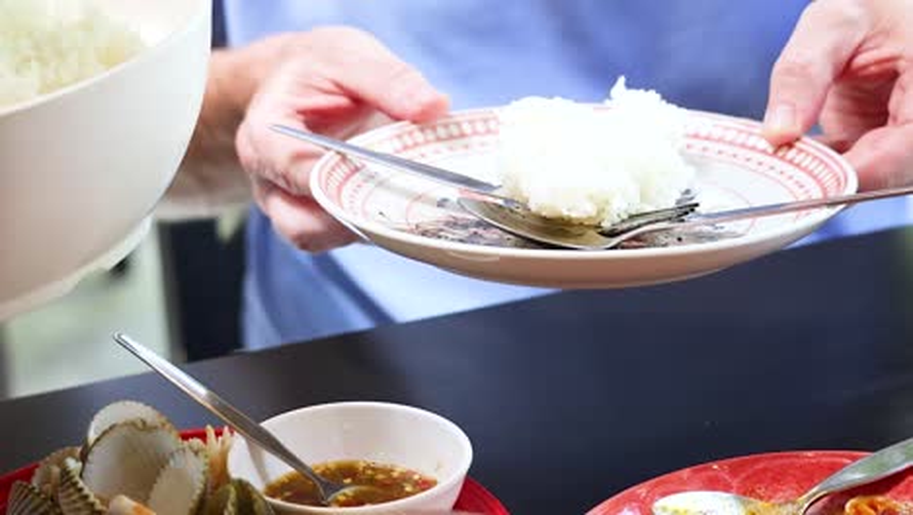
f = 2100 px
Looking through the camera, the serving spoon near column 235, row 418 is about 84.1 cm away.
